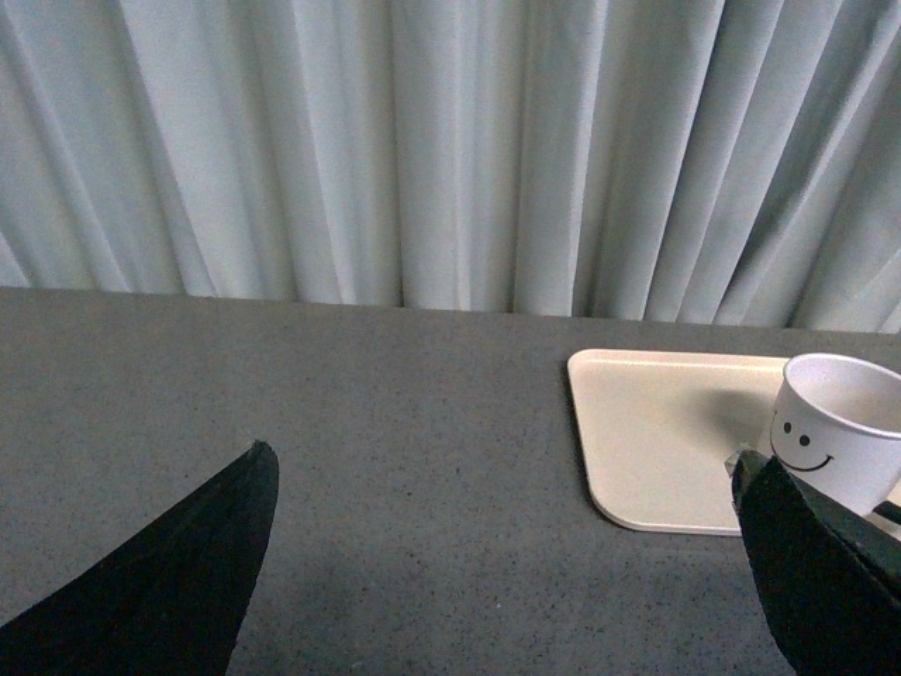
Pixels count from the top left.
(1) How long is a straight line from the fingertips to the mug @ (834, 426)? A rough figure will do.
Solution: Approximately 33 cm.
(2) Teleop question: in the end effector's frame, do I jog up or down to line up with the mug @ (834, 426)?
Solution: Down.
